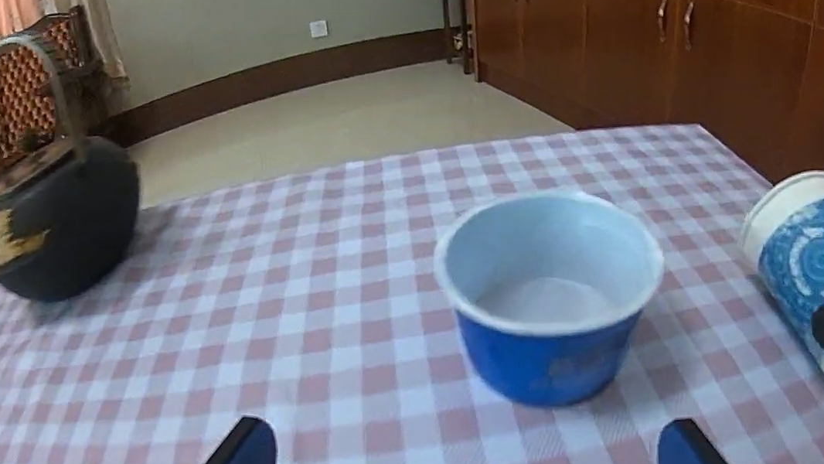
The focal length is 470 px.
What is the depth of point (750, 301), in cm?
20.9
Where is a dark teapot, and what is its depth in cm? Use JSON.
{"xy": [61, 213], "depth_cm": 21.5}
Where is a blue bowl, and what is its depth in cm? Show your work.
Location: (546, 280)
Edge pixels: (521, 195), (600, 391)
Apparent span = sqrt((600 - 521)**2 + (391 - 195)**2) = 211 px
Real span ~ 8.6 cm
Distance from the camera = focal length * real span / apparent span = 470 * 8.6 / 211 = 19.2 cm
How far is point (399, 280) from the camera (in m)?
0.243
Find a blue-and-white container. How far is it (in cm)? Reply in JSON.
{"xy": [808, 241], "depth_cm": 16.2}
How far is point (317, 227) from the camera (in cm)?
29.0
